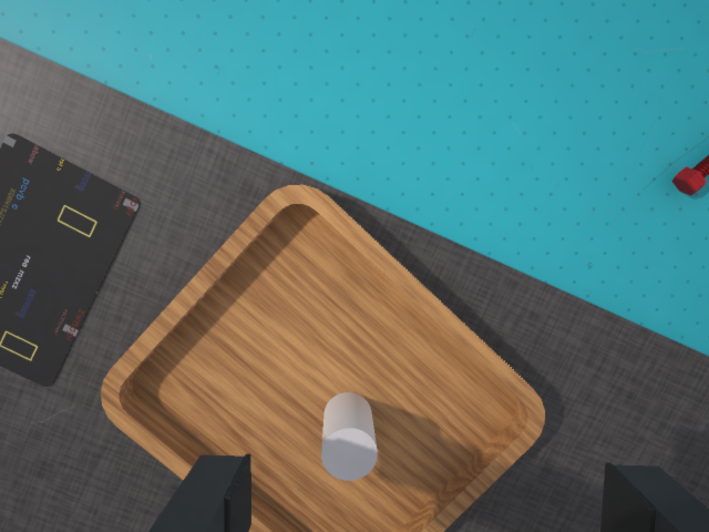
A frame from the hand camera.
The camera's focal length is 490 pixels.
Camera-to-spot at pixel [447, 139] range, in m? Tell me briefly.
Around 0.192 m.

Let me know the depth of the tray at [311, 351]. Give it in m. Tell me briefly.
0.198 m from the camera.

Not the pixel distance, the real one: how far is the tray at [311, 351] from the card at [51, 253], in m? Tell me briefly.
About 0.108 m apart.

